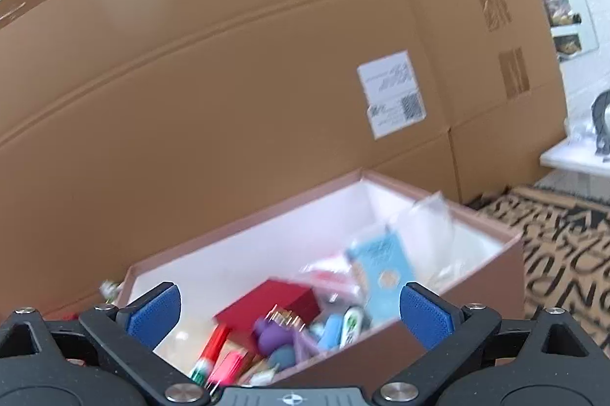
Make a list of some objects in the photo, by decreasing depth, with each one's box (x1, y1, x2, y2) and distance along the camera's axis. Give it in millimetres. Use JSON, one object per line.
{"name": "large brown cardboard sheet", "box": [451, 85, 566, 202], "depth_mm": 507}
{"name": "clear plastic bag", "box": [564, 117, 596, 143], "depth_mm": 506}
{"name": "open cardboard box", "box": [118, 172, 524, 392], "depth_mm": 422}
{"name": "clear plastic bag", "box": [293, 253, 365, 306], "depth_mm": 347}
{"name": "dark red box", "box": [214, 279, 320, 353], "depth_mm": 325}
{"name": "purple toy", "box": [253, 319, 294, 357], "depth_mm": 287}
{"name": "red marker", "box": [190, 324, 230, 386], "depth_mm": 284}

